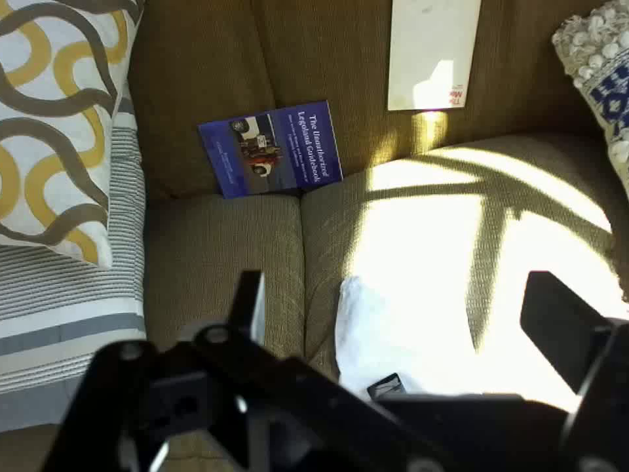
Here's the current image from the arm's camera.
Prompt: What's the camera depth reading for the surface at (276, 214)? Use cm.
Response: About 86.8 centimetres.

Prompt: What's the depth to the surface at (271, 161)? Use cm.
Response: About 86.0 centimetres.

Prompt: the surface at (476, 303) further than 40 centimetres from cam
Answer yes or no.
Response: Yes.

Prompt: What is the distance between the camera and the surface at (293, 217)? Use cm.
Response: About 87.1 centimetres.

Prompt: how far apart the surface at (304, 41) and the surface at (198, 327)
Use cm.
Response: About 46.3 centimetres.

